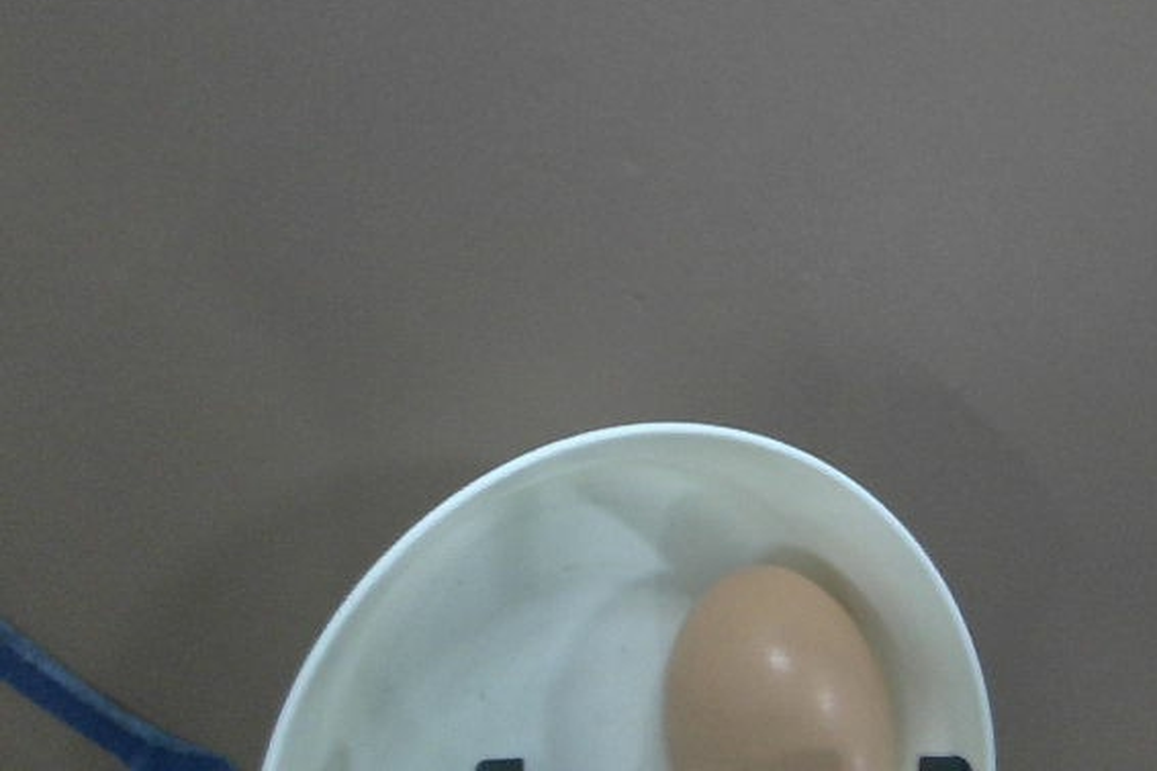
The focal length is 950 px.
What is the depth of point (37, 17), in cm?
17.6
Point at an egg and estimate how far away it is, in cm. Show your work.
Pixel: (773, 688)
Edge pixels: (669, 667), (877, 667)
Size in the image = 877 - 669 = 208 px
Real size ~ 3.9 cm
Depth = focal length * real size / size in the image = 950 * 3.9 / 208 = 17.8 cm
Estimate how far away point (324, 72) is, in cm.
19.1
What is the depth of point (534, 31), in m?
0.20
